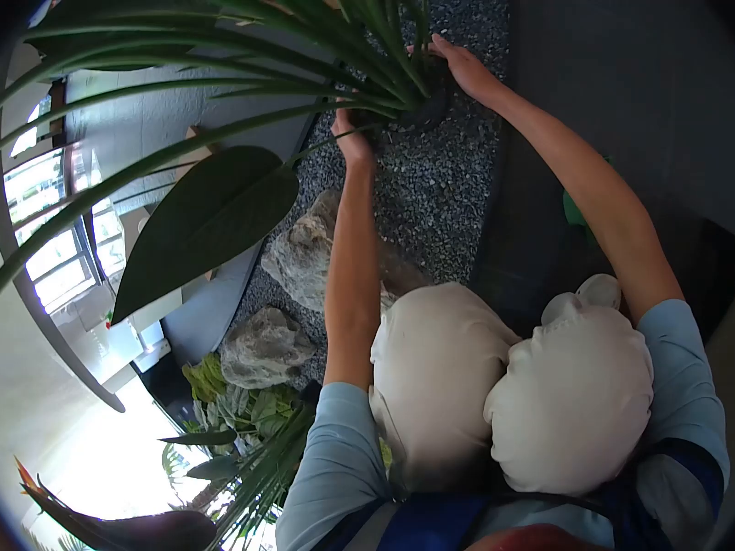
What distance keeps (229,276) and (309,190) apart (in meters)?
0.525

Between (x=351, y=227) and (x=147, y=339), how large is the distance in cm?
187.2

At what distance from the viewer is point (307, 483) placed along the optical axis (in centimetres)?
19.7

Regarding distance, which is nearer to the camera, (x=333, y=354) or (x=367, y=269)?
(x=333, y=354)

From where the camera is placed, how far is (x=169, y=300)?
1075 mm

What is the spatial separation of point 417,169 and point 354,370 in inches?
13.41

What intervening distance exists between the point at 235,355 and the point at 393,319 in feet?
2.253

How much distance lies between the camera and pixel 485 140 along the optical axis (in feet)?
1.281

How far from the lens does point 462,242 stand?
48.4 centimetres

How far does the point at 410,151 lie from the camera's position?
17.25 inches

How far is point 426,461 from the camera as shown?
0.727ft

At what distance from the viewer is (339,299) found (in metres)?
0.353

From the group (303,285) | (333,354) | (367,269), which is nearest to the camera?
(333,354)

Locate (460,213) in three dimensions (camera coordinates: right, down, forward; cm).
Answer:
(16.1, -10.9, 46.6)

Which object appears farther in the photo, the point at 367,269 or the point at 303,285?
the point at 303,285

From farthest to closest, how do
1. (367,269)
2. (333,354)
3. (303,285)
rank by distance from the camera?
(303,285)
(367,269)
(333,354)

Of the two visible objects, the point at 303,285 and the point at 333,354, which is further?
the point at 303,285

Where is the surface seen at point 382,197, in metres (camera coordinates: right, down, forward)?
(0.027, -0.144, 0.509)

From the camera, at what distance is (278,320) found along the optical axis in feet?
2.264

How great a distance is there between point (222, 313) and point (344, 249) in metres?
0.836

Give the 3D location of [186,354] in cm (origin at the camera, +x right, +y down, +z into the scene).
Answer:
(-122.1, 52.4, 155.4)

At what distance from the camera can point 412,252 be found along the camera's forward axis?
51.7 cm

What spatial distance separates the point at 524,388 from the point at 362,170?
0.375 metres
